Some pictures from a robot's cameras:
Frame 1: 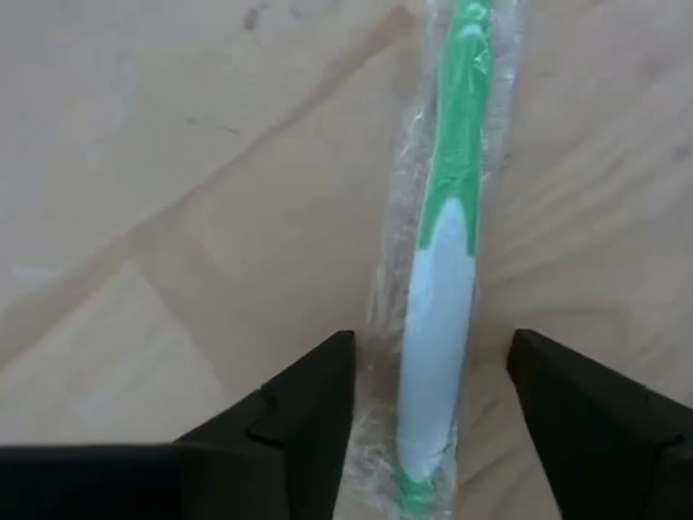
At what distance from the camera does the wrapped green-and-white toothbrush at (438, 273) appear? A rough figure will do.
It's 9 centimetres away.
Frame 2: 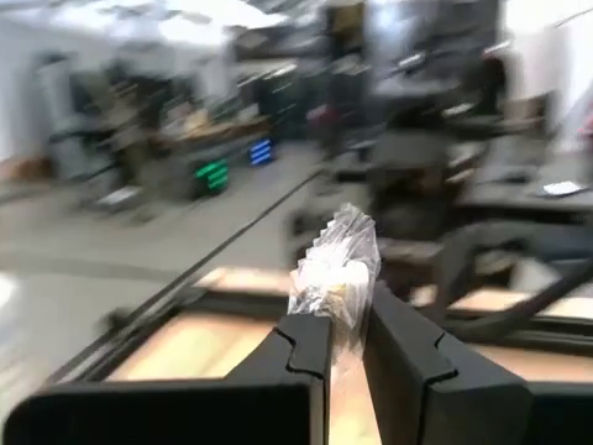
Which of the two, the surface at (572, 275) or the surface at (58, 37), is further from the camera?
The surface at (58, 37), it's more distant.
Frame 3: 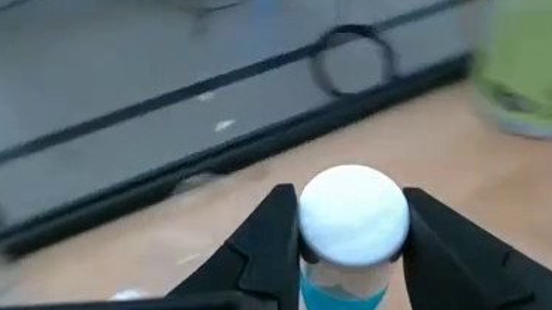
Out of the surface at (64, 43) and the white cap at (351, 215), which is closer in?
the white cap at (351, 215)
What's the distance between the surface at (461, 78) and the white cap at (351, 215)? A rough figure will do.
About 42 centimetres.
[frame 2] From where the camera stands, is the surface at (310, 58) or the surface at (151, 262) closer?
The surface at (151, 262) is closer.
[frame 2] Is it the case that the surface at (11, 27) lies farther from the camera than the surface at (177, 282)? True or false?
true
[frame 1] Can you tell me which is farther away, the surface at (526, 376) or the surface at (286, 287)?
It's the surface at (286, 287).
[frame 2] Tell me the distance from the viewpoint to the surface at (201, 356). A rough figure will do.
It's about 56 centimetres away.
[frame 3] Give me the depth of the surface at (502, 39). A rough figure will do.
38 centimetres, roughly.
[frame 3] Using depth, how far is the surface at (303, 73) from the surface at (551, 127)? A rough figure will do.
Somewhere around 147 centimetres.
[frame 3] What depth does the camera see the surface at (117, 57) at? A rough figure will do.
It's about 200 centimetres away.
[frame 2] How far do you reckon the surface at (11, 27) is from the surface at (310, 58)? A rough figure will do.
Somewhere around 368 centimetres.
